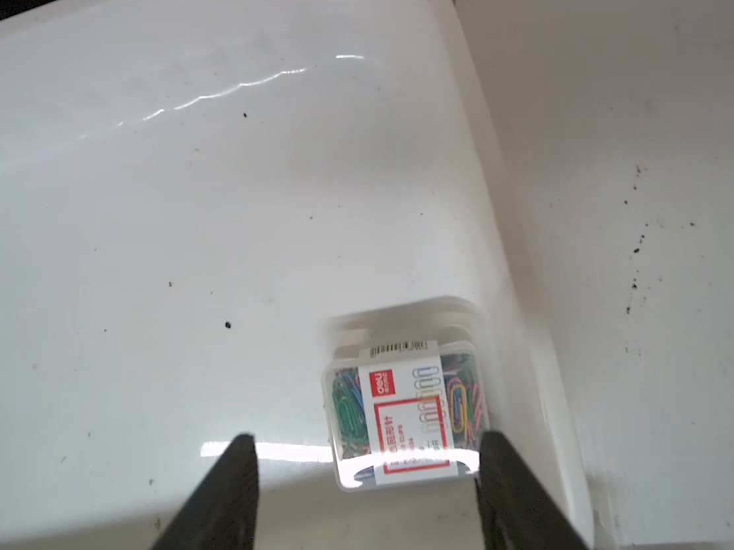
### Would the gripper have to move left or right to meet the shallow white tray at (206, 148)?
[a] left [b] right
a

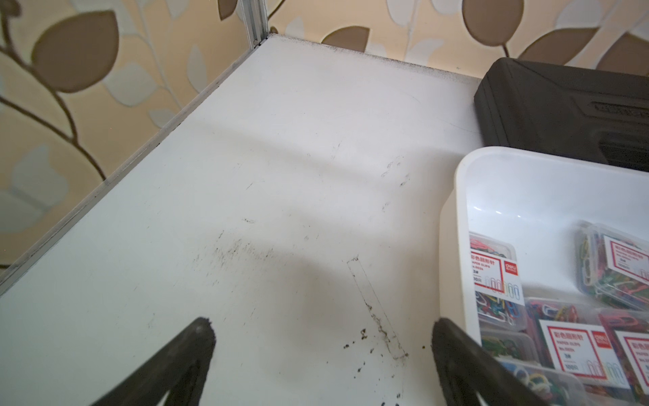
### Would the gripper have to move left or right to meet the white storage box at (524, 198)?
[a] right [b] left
a

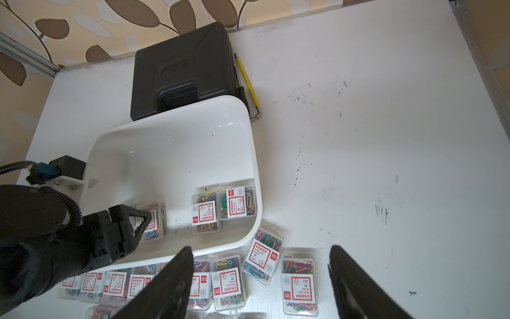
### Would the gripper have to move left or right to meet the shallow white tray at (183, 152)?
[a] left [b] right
a

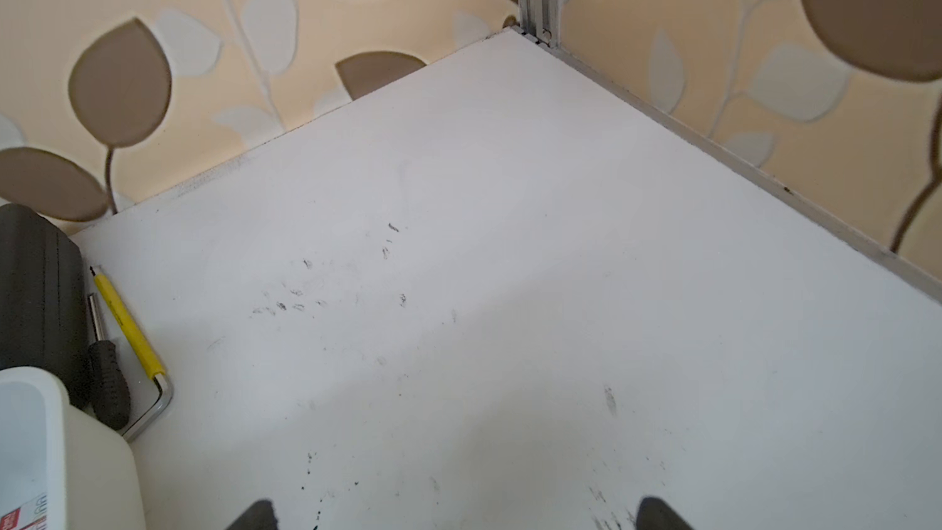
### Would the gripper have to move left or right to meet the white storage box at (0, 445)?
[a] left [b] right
a

